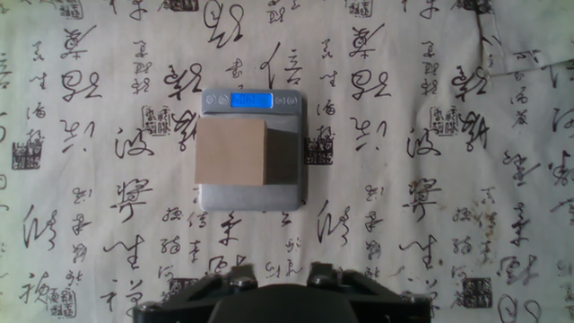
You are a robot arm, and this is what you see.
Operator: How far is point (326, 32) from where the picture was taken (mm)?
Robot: 415 millimetres
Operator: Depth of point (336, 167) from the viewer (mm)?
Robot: 411 millimetres
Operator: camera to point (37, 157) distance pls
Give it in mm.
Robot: 409 millimetres
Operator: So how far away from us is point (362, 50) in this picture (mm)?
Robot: 416 millimetres
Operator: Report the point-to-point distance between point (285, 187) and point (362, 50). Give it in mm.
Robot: 161 millimetres
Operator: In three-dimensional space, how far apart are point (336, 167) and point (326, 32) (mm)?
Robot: 138 millimetres
